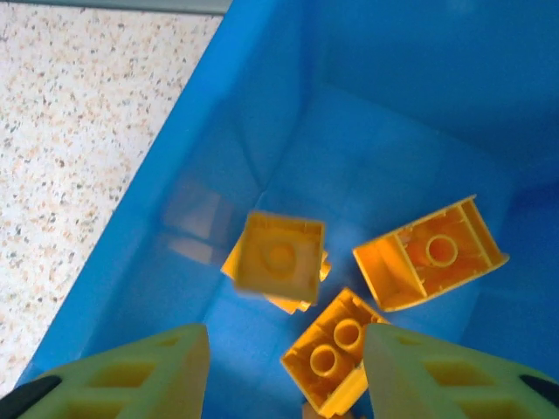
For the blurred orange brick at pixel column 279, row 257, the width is four centimetres.
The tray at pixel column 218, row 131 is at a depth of ten centimetres.
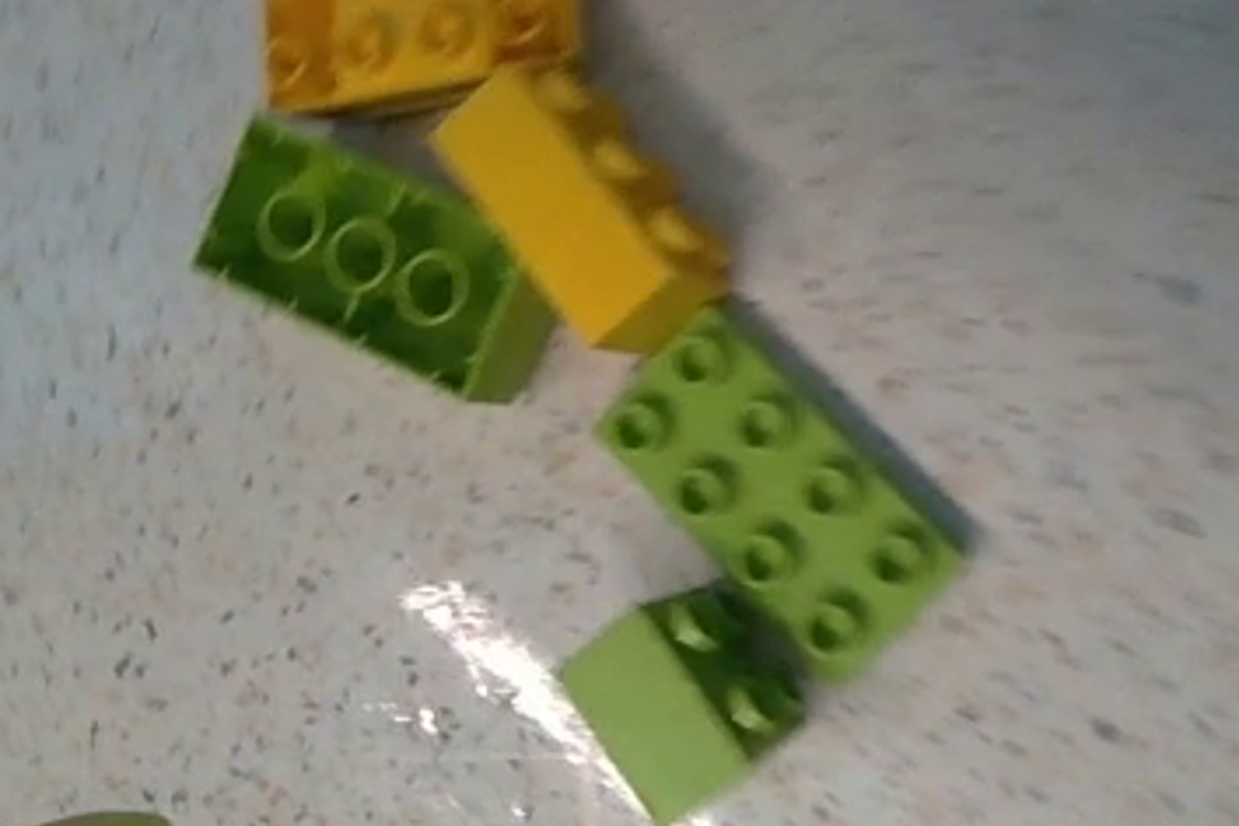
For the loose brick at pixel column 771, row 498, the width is three centimetres.
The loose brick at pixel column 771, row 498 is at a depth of twenty-four centimetres.
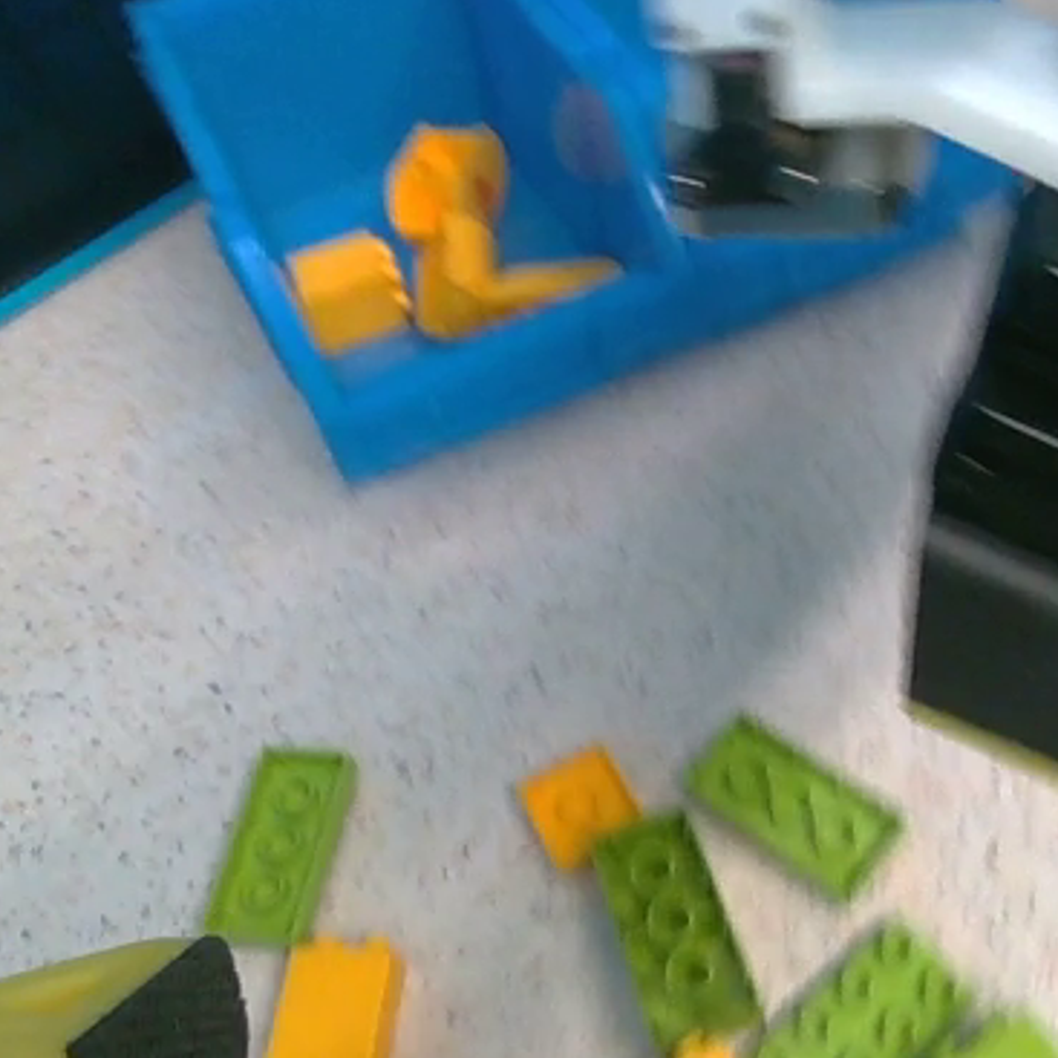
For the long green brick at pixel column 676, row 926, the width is three centimetres.
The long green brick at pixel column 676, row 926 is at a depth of thirty-two centimetres.
